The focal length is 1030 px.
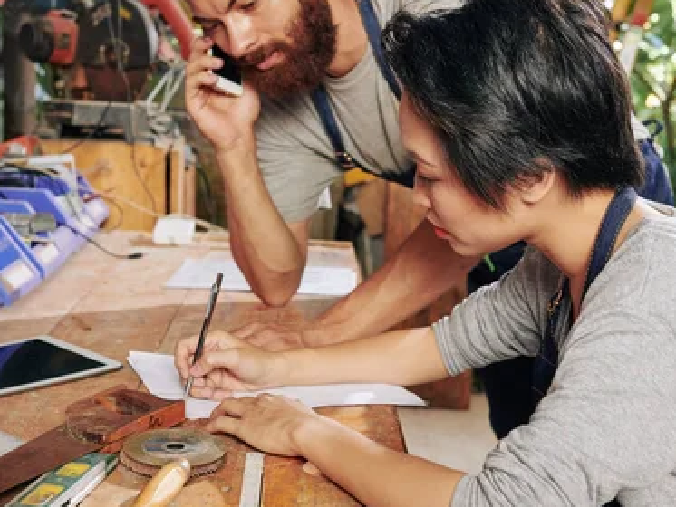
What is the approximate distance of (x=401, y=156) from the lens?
81.5 inches

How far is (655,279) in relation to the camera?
1112mm

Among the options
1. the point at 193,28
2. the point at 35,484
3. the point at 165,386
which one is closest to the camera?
the point at 35,484

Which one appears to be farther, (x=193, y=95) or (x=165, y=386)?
(x=193, y=95)

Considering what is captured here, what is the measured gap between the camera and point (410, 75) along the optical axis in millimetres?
1205

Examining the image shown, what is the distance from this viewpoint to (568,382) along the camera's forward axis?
1064 millimetres

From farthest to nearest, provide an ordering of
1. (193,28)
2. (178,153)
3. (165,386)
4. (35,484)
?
(193,28) > (178,153) > (165,386) > (35,484)

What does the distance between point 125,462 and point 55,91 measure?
2760 mm

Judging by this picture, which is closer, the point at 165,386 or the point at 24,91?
the point at 165,386

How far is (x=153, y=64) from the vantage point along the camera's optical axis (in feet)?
11.3

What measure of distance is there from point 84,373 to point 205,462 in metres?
0.41

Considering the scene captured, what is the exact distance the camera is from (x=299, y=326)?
1930 mm

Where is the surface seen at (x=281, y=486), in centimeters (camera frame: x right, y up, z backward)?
(-7, -27, -121)

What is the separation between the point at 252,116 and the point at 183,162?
1.46 m

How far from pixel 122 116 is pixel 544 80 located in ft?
7.85

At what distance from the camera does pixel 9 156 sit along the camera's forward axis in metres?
2.73

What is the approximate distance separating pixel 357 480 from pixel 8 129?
3.08 metres

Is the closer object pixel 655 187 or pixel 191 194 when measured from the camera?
pixel 655 187

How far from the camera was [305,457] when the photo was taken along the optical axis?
1.28 m

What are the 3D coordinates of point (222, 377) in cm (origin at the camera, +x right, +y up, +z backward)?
(-18, -19, -155)

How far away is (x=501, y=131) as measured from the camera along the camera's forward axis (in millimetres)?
1154

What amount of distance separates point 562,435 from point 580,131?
1.17 feet

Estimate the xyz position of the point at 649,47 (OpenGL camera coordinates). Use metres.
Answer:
(1.50, 0.99, -5.00)
